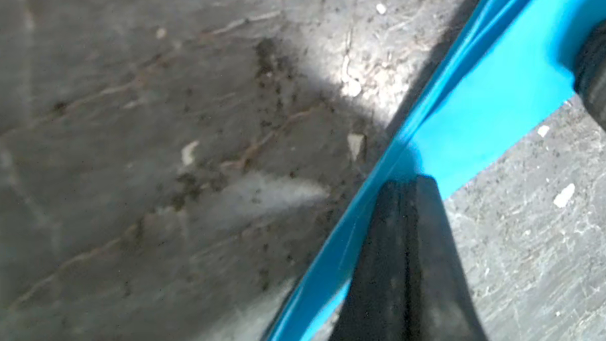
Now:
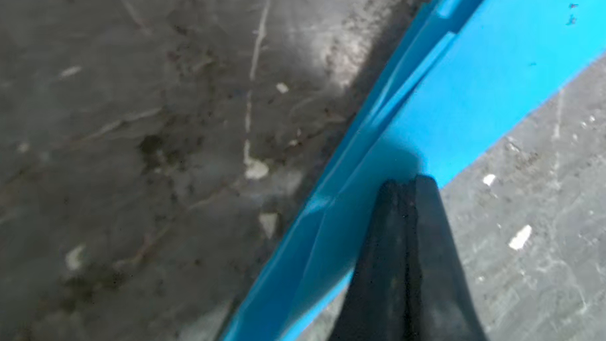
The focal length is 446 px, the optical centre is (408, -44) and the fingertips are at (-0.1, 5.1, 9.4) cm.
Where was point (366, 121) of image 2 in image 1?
[458, 52]
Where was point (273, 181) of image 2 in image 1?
[364, 102]
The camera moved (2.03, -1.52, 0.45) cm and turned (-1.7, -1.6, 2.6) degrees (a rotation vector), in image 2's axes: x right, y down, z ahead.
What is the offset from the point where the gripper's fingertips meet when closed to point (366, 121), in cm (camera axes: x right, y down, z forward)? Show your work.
Match in image 1: (458, 52)
Lens distortion: small
Corrected for the turn = (458, 52) rotated by (1.7, 1.6, -2.6) degrees = (474, 36)
Shift in x = 474 - 366 = 108 px
Pixels from centre = 474 - 408 = 66 px
Depth = (focal length × move right - pixels from centre × move ahead) / shift = (446 × 2.03 - 66 × 0.45) / 108 = (905.38 - 29.7) / 108 = 875.68 / 108 = 8.1 cm
Right of the camera ≈ -0.8 cm
Down from the camera ≈ 2.8 cm
Offset = (right, down, depth) - fingertips = (-0.8, 2.8, 8.1) - (-0.1, 5.1, 9.4) = (-0.7, -2.3, -1.3) cm
Between the fingers? no
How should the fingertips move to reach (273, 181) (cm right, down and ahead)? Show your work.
Match in image 1: (364, 102)
Lens distortion: small
Corrected for the turn = (364, 102) rotated by (1.7, 1.6, -2.6) degrees = (383, 89)
Shift in x = 383 - 273 = 110 px
Pixels from centre = 383 - 408 = -25 px
Depth = (focal length × move right - pixels from centre × move ahead) / shift = (446 × 2.03 - (-25) × 0.45) / 110 = (905.38 - (-11.25)) / 110 = 916.63 / 110 = 8.3 cm
Right of the camera ≈ -2.5 cm
Down from the camera ≈ 3.9 cm
Offset = (right, down, depth) - fingertips = (-2.5, 3.9, 8.3) - (-0.1, 5.1, 9.4) = (-2.4, -1.2, -1.1) cm
Between the fingers? maybe
